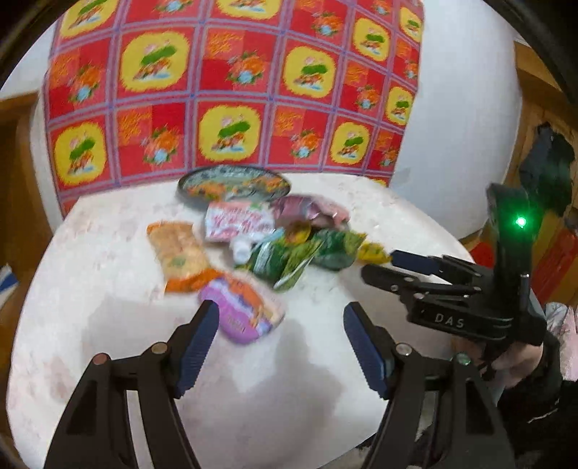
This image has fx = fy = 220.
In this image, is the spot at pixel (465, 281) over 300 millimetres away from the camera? nope
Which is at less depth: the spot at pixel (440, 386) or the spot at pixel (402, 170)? the spot at pixel (440, 386)
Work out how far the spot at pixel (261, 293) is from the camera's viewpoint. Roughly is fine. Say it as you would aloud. one hundred sixty-two millimetres
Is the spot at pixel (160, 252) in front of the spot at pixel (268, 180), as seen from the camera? yep
